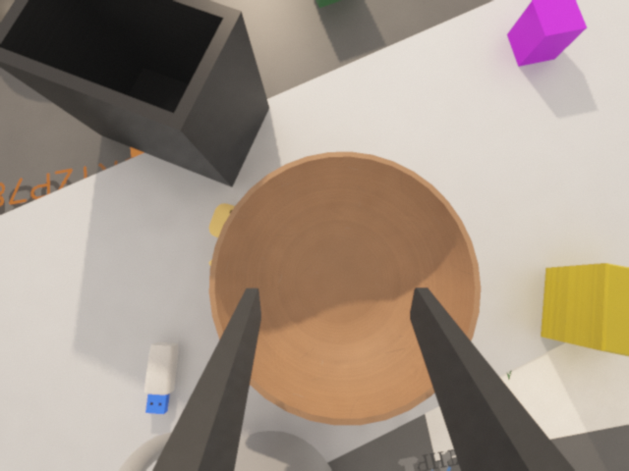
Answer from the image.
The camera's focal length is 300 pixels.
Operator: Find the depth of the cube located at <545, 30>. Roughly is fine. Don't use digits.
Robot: twenty centimetres
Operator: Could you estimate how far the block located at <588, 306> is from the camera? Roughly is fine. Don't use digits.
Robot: sixteen centimetres
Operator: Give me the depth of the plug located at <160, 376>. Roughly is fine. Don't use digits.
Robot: nineteen centimetres
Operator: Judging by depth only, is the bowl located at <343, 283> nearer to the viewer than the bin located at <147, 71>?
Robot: yes
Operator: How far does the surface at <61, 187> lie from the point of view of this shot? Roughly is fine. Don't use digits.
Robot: twenty-two centimetres
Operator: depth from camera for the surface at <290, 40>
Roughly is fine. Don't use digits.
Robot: twenty-three centimetres
